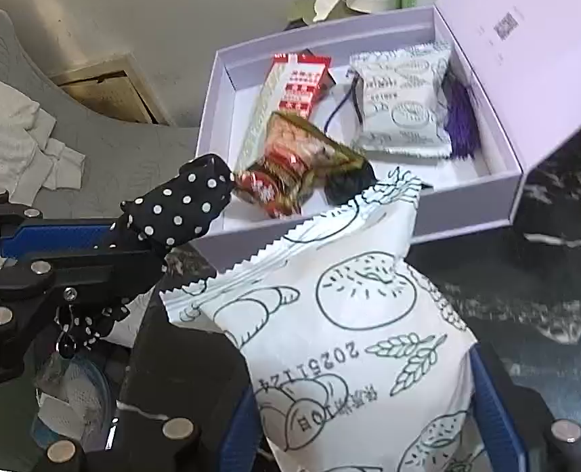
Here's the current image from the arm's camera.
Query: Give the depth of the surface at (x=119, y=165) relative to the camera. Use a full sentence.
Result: The estimated depth of the surface at (x=119, y=165) from the camera is 82 cm.
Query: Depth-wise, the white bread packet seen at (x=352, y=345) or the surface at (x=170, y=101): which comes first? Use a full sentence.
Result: Out of the white bread packet seen at (x=352, y=345) and the surface at (x=170, y=101), closest to the camera is the white bread packet seen at (x=352, y=345).
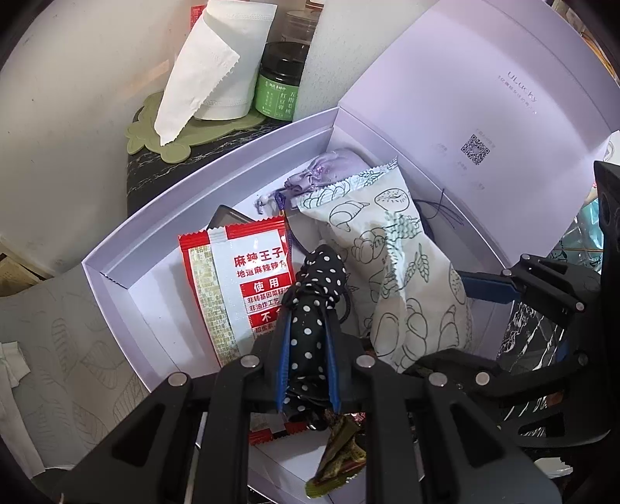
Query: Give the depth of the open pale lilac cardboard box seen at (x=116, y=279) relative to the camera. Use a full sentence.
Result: The estimated depth of the open pale lilac cardboard box seen at (x=116, y=279) from the camera is 13 cm.
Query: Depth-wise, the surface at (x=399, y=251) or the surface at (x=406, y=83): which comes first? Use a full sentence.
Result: Out of the surface at (x=399, y=251) and the surface at (x=406, y=83), closest to the camera is the surface at (x=399, y=251).
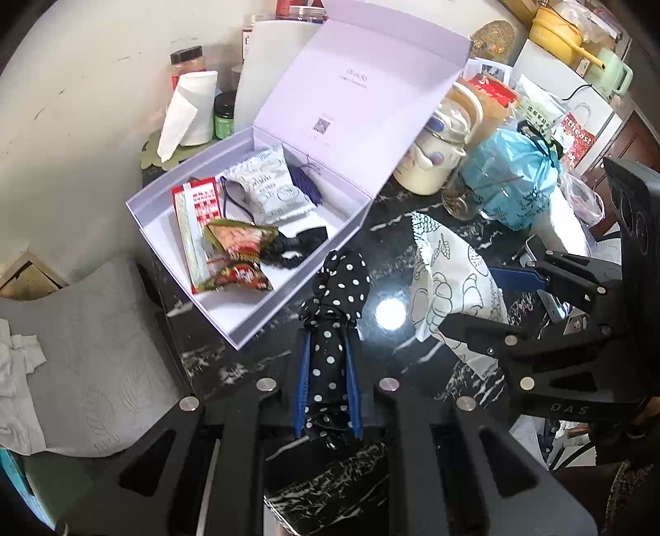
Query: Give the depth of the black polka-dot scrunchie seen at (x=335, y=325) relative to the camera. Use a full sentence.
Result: The estimated depth of the black polka-dot scrunchie seen at (x=335, y=325) from the camera is 12 cm.
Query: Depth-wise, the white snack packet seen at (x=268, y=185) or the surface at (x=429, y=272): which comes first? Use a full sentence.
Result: Out of the white snack packet seen at (x=268, y=185) and the surface at (x=429, y=272), closest to the camera is the surface at (x=429, y=272).
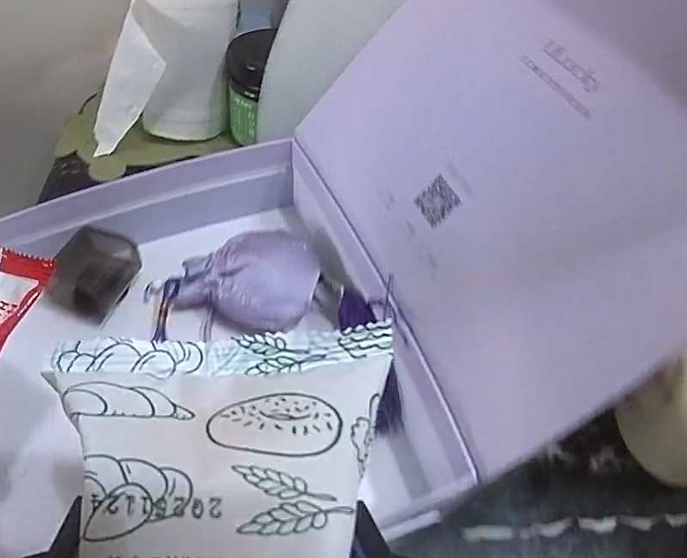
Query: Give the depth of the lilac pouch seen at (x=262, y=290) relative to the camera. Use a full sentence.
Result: The estimated depth of the lilac pouch seen at (x=262, y=290) from the camera is 28 cm.
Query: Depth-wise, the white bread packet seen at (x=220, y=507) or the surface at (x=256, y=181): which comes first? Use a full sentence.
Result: Out of the white bread packet seen at (x=220, y=507) and the surface at (x=256, y=181), closest to the camera is the white bread packet seen at (x=220, y=507).
